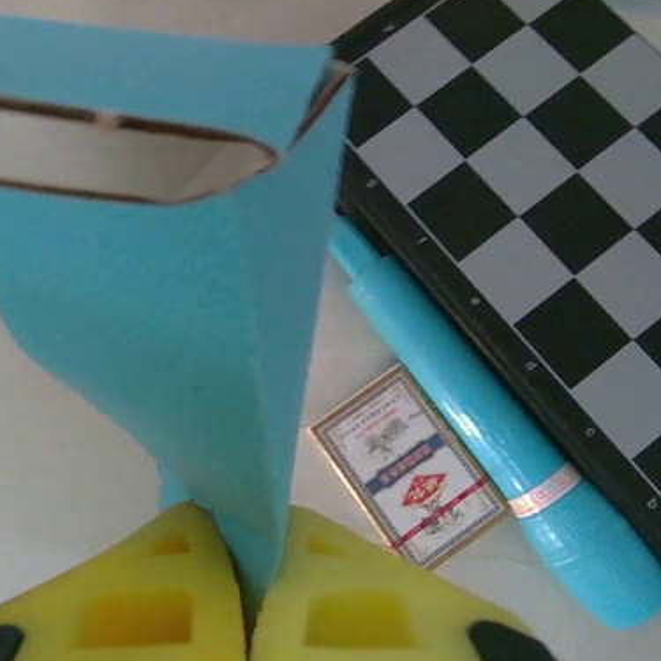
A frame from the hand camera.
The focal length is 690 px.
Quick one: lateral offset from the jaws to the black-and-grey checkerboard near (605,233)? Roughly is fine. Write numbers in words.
one hundred eighty-three millimetres right
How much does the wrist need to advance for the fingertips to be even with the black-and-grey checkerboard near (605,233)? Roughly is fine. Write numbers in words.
two hundred fifty-three millimetres
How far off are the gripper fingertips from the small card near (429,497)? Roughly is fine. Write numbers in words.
two hundred seventy-four millimetres
